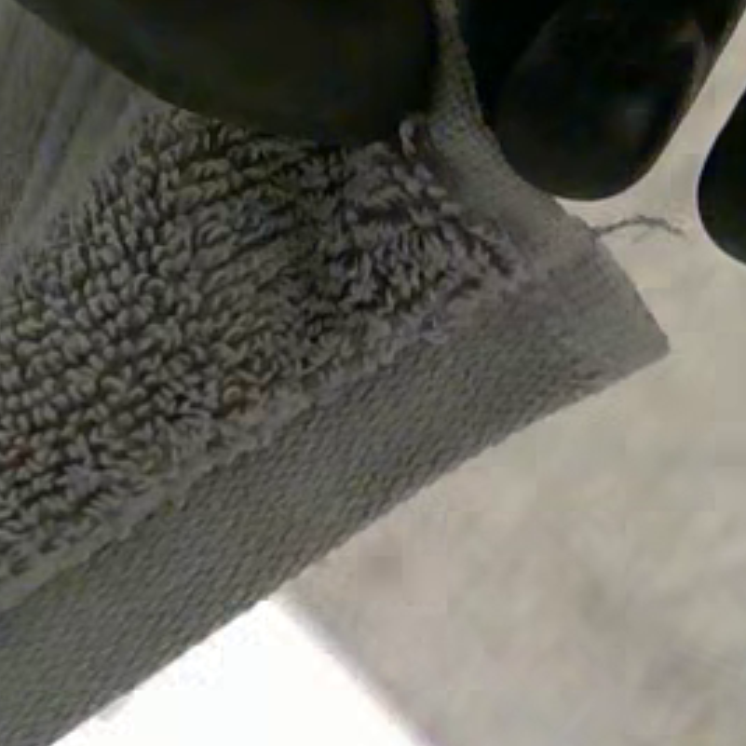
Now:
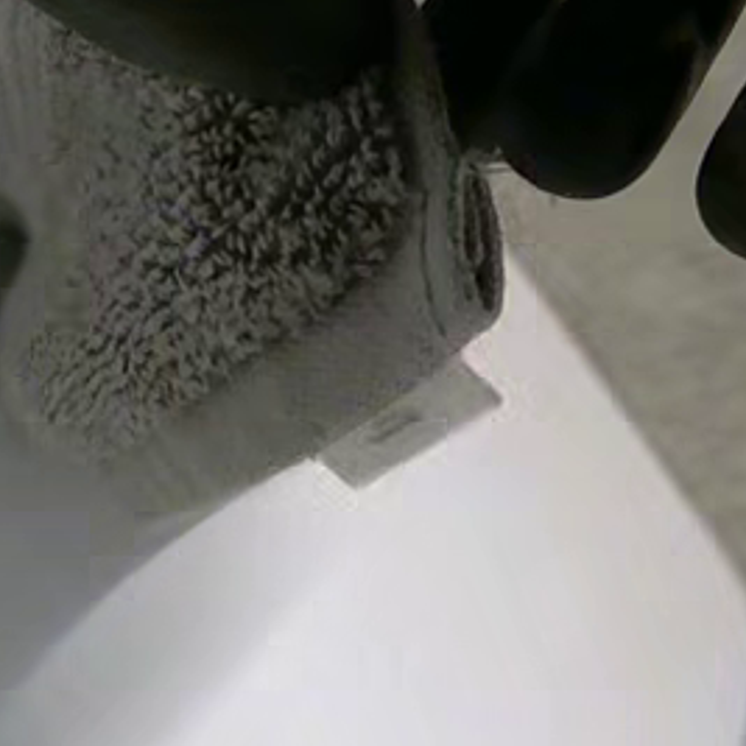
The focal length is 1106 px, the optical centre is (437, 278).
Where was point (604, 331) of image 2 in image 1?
out of view
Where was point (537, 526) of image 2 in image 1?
out of view
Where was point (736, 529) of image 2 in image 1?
out of view
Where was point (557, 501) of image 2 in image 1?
out of view
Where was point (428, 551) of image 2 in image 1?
out of view
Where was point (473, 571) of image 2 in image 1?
out of view
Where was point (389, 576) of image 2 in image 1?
out of view
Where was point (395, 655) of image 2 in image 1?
out of view
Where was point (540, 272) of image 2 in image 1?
out of view
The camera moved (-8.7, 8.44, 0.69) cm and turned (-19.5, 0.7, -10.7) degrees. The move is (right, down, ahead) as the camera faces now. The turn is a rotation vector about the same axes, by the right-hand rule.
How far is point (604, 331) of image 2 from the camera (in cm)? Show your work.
In image 1: out of view, so can't triangulate
Estimated depth ≈ 77.2 cm
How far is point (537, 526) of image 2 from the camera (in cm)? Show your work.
In image 1: out of view, so can't triangulate
Estimated depth ≈ 59.7 cm
